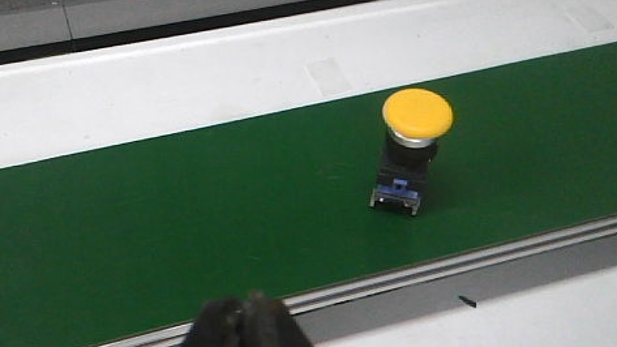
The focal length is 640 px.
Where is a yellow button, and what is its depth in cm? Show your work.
Location: (415, 112)
Edge pixels: (382, 114), (451, 114)
Span in the image = 451 - 382 = 69 px
Real span: about 3.6 cm
Depth = focal length * real span / span in the image = 640 * 3.6 / 69 = 33.4 cm
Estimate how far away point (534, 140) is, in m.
0.444
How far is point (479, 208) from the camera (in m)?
0.408
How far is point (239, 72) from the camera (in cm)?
60.0
